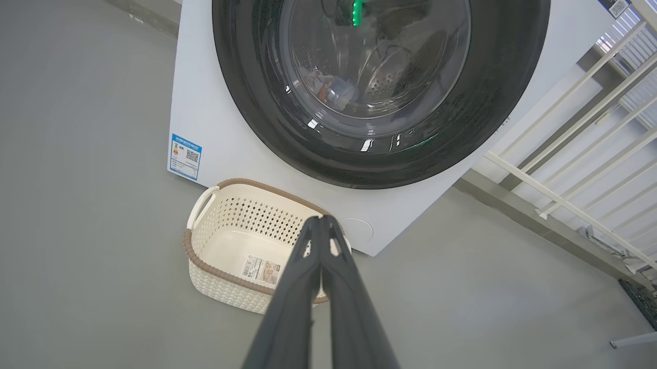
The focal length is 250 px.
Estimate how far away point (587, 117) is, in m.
1.160
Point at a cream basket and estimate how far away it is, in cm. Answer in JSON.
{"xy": [243, 231], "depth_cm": 59.3}
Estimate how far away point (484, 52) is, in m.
0.350
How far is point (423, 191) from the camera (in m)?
0.542
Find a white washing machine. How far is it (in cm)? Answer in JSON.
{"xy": [345, 99], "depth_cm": 47.1}
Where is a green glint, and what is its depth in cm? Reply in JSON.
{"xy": [356, 21], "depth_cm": 39.3}
